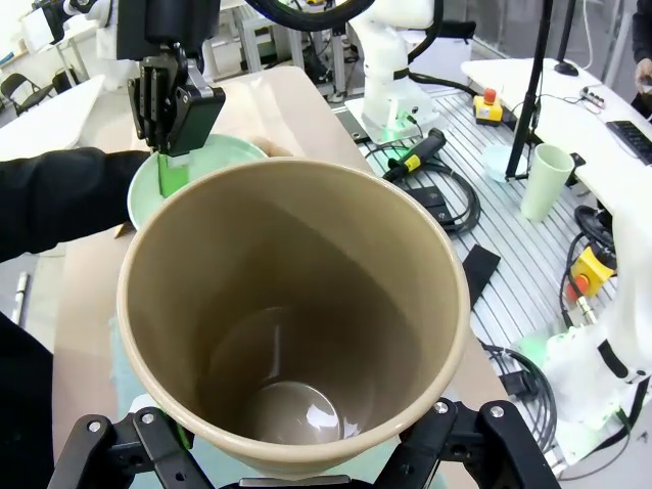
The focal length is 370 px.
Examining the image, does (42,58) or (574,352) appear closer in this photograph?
(574,352)

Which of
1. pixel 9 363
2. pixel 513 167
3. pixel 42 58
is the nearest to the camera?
pixel 9 363

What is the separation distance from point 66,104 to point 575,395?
1.678 meters

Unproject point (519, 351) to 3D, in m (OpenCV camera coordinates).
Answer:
(0.324, 0.176, 0.544)

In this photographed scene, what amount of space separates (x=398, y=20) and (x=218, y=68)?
288.1cm

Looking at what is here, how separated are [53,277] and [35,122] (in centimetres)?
105.7

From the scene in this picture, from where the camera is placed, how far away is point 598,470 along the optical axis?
1.269 ft

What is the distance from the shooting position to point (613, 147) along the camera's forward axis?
792 mm

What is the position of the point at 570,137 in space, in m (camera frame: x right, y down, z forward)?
(0.660, -0.290, 0.820)

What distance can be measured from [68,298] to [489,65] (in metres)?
1.350

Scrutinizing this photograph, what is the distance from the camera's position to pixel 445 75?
227.2 cm

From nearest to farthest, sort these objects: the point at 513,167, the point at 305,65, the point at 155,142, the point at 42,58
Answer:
the point at 155,142 < the point at 513,167 < the point at 305,65 < the point at 42,58

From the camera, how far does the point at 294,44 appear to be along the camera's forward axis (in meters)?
2.105

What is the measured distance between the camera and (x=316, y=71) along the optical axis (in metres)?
2.352

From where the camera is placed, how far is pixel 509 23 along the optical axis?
2904 mm

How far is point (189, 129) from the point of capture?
0.230 metres

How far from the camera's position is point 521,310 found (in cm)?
60.1

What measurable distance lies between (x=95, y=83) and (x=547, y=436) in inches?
67.57

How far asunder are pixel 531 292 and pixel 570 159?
286 millimetres

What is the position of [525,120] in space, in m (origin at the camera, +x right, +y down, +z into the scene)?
(0.374, -0.233, 0.599)

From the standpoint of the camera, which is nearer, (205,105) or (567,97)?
(205,105)

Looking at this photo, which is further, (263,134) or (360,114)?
(360,114)

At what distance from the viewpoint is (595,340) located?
0.378 metres
